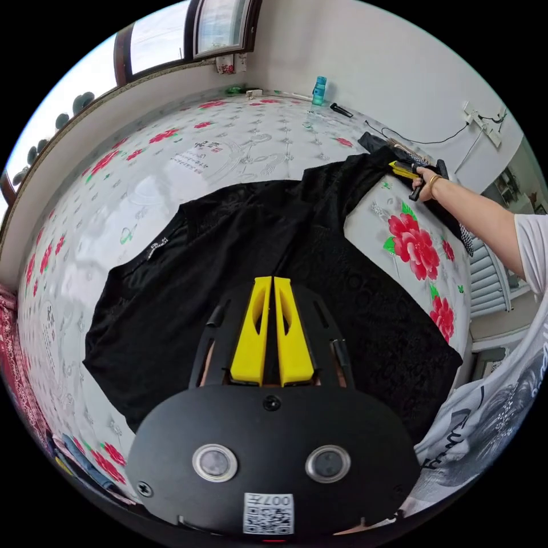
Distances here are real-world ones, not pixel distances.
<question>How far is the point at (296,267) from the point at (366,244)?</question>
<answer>My estimate is 6.3 inches.</answer>
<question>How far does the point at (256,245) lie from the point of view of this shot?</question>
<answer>Around 9.7 inches.</answer>
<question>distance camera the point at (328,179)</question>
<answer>I'd say 13.0 inches.</answer>
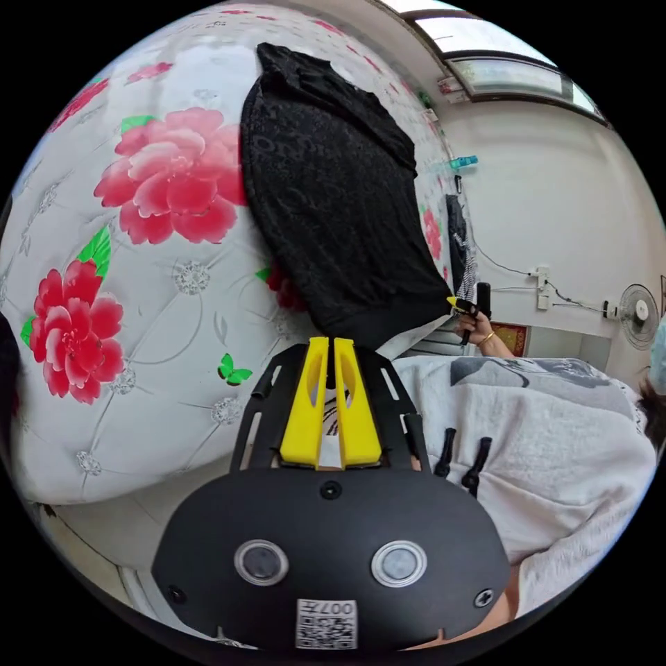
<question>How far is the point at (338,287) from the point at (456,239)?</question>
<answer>My estimate is 33.0 inches.</answer>
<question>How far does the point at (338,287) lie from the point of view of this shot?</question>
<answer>Around 10.8 inches.</answer>
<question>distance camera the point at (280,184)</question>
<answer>I'd say 7.5 inches.</answer>
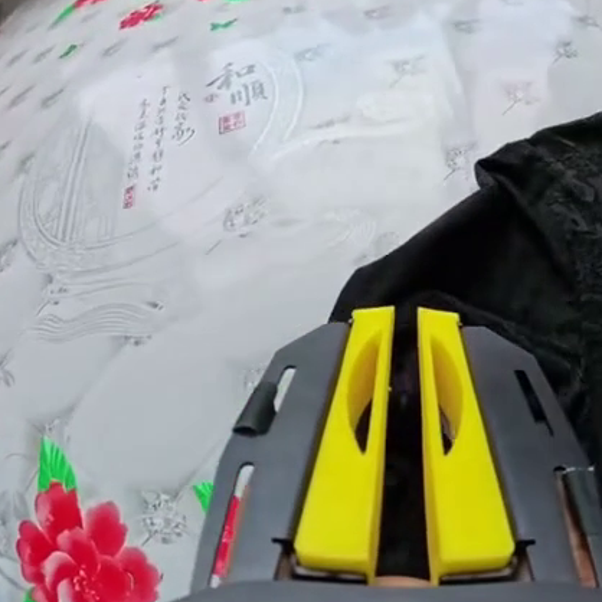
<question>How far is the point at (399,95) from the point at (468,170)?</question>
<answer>My estimate is 4.4 inches.</answer>
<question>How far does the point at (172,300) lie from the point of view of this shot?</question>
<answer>Around 11.9 inches.</answer>
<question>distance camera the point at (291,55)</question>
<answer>I'd say 16.0 inches.</answer>
